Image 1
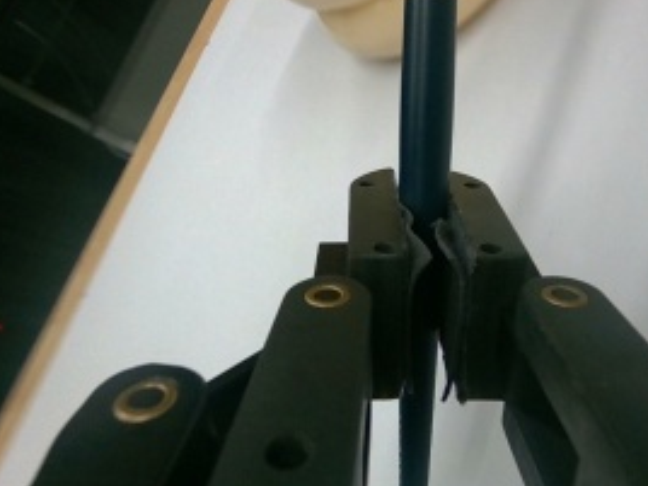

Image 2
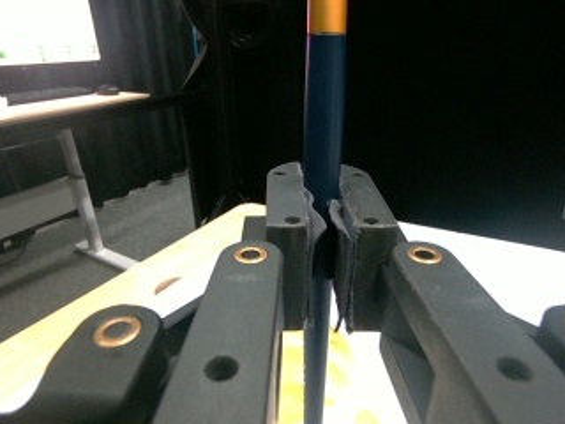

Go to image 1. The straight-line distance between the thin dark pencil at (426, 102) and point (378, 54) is 0.14 metres.
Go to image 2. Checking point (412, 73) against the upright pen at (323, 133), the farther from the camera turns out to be point (412, 73).
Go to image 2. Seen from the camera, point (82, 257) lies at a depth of 1.82 metres.
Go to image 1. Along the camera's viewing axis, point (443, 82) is 0.09 metres out.
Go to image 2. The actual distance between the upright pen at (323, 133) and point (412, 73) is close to 0.80 metres.
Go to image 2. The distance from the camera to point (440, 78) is 0.77 metres.
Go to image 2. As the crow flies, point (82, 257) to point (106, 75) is 1.06 metres.
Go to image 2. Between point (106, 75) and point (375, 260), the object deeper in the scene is point (106, 75).
